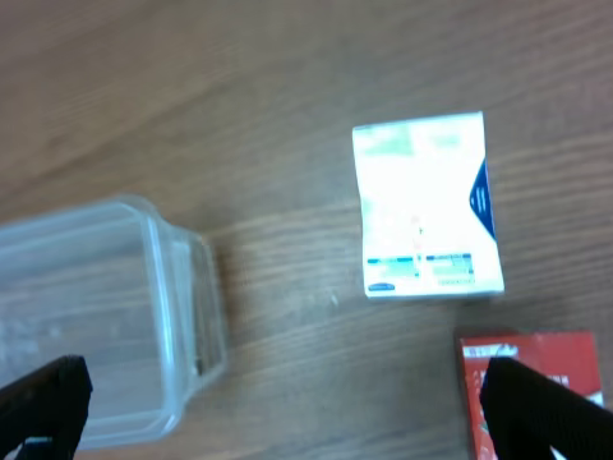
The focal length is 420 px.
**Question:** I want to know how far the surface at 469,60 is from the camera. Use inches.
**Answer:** Estimated at 11.9 inches.

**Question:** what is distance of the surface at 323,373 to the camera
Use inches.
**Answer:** Approximately 11.7 inches.

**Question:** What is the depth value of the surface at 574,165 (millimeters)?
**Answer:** The camera is 283 millimeters from the surface at 574,165.

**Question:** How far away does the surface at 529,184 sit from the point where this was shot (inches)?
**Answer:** About 11.3 inches.

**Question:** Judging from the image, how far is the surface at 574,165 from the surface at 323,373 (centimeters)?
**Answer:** It's about 21.9 centimeters.

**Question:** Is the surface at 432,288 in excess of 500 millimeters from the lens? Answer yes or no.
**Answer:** no

